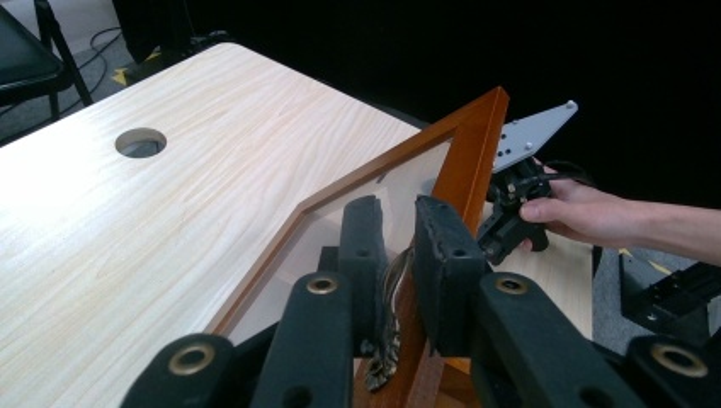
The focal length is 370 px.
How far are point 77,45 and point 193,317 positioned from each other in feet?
5.95

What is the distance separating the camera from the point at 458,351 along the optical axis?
81 mm

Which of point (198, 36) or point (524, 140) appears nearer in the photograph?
point (524, 140)

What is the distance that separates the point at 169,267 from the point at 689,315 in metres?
1.76

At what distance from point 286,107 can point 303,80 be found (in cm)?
7.7

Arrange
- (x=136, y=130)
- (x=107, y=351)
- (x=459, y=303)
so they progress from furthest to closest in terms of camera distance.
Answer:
1. (x=136, y=130)
2. (x=107, y=351)
3. (x=459, y=303)

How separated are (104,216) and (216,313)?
0.476ft

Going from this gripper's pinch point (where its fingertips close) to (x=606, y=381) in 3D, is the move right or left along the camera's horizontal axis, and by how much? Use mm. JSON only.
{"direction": "right", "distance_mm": 24}

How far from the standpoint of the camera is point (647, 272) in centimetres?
145.9

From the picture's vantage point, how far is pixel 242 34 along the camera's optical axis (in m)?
1.18

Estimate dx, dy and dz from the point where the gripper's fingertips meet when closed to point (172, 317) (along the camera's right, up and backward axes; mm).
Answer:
(-160, -83, -180)

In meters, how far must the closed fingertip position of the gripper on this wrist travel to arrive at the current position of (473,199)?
0.04

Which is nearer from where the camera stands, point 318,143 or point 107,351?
point 107,351

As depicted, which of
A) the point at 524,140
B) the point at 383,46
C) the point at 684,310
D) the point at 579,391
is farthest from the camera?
the point at 684,310

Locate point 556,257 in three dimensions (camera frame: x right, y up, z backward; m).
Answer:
(0.235, -0.064, -0.440)

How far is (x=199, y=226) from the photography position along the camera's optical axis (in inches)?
13.91

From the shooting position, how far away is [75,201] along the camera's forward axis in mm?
339

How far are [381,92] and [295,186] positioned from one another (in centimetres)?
54.3

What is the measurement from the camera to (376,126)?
52.6 centimetres

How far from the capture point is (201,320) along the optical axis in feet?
0.98

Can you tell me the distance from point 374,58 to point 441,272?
2.799 ft

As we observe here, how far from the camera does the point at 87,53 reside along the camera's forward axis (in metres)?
1.54

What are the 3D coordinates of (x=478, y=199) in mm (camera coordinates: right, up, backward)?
(44, 2, -137)

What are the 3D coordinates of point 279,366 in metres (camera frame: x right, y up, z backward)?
(-0.012, -0.024, -0.054)

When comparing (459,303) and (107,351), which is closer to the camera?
(459,303)

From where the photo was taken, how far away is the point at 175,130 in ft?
1.40

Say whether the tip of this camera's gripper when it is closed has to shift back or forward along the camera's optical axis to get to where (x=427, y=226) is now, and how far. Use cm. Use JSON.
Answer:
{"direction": "back", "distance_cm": 2.3}
